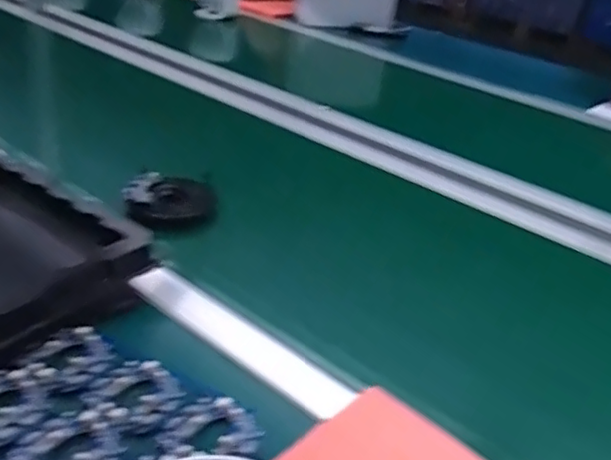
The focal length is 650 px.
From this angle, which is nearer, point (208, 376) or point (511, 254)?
point (208, 376)

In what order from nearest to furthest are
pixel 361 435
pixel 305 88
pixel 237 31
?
pixel 361 435 → pixel 237 31 → pixel 305 88

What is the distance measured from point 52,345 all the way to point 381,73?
1314 mm

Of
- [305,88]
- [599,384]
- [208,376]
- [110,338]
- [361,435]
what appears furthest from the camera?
[305,88]

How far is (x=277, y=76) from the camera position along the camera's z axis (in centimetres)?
176.4

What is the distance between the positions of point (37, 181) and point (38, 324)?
20.5 centimetres

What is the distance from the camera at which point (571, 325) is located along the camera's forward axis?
3.343 feet

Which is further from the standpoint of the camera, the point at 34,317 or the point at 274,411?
the point at 274,411

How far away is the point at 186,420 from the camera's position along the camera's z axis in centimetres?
47.1

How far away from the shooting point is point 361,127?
1.918 meters

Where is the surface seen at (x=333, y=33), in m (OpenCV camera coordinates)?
(0.072, -0.498, 1.647)

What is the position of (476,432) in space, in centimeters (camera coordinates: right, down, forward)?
(29.2, 34.5, 110.6)

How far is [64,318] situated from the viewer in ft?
1.737

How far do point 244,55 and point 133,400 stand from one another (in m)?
1.317

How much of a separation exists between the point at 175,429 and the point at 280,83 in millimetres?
1431

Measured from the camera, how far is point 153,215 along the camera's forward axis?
725 millimetres

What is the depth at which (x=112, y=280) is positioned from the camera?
0.564 m

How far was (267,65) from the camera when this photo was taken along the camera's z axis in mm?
1735

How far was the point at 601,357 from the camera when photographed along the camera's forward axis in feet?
3.306

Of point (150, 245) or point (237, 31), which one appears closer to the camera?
point (150, 245)

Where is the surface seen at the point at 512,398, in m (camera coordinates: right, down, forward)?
(0.342, 0.278, 1.073)

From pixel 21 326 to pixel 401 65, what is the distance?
131.7cm

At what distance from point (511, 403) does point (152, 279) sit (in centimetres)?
72.2
